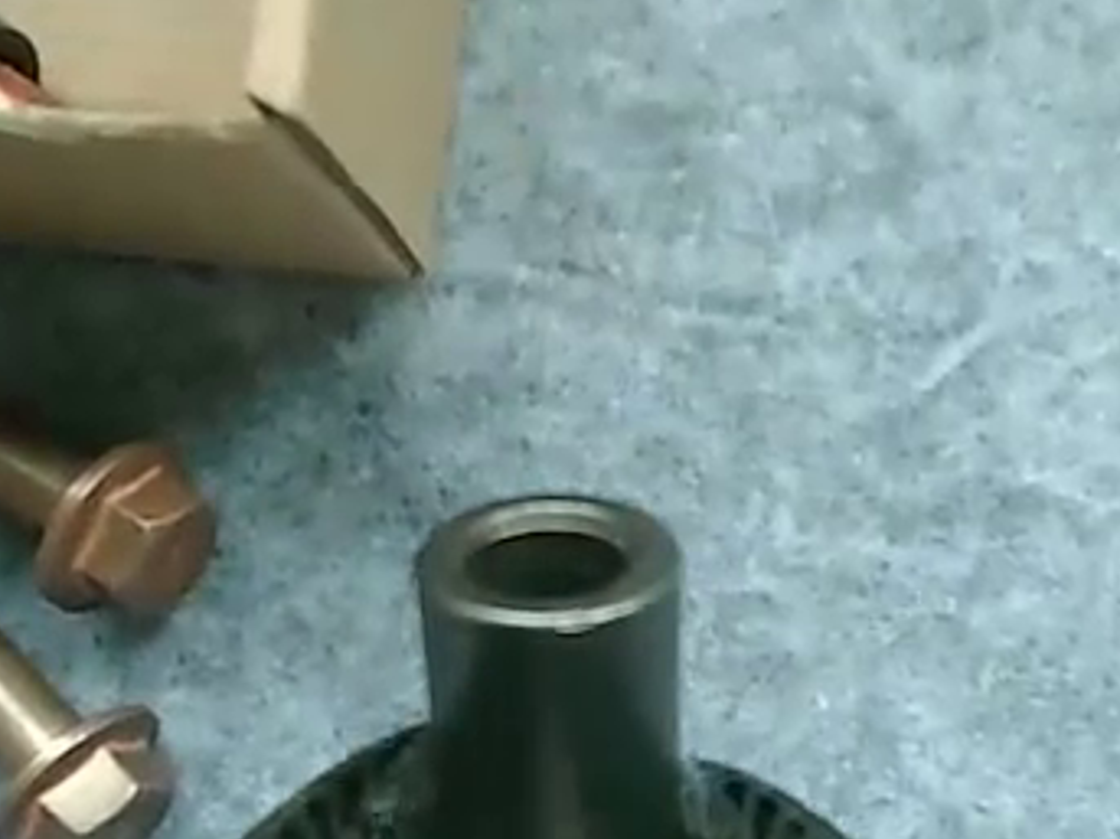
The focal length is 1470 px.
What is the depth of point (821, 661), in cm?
15.9
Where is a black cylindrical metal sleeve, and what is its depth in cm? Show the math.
Location: (543, 651)
Opposite edges: (439, 750), (680, 750)
Apparent size = 680 − 439 = 241 px
Actual size ≈ 1.8 cm
Depth = focal length × actual size / apparent size = 1470 × 1.8 / 241 = 11.0 cm
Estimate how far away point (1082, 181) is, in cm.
16.2
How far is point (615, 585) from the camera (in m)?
0.104
